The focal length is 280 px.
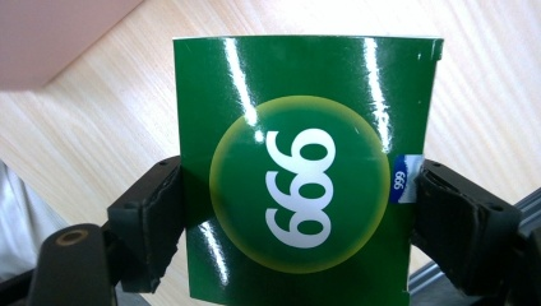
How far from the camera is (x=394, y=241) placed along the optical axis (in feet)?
0.255

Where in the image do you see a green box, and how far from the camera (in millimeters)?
(306, 172), 74 millimeters

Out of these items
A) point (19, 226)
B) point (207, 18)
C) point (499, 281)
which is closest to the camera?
point (499, 281)

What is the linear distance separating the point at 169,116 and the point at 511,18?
0.933 ft

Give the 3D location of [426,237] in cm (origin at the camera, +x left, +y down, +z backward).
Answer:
(-4.3, 2.4, -7.6)

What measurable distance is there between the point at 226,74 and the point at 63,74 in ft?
0.679

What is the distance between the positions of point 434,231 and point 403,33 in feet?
0.641

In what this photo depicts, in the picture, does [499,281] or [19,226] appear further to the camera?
[19,226]

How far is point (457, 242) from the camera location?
66 mm

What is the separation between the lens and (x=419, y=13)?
0.216 meters

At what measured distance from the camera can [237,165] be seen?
7.5 centimetres

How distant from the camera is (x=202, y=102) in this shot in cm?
7.2

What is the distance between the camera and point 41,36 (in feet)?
0.519

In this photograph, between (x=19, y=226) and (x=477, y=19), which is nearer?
(x=477, y=19)

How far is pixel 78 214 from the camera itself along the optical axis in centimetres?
23.5

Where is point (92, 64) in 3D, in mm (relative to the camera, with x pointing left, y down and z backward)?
(135, -68, -210)

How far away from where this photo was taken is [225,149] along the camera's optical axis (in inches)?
2.94

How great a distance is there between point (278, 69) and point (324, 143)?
2.2 cm
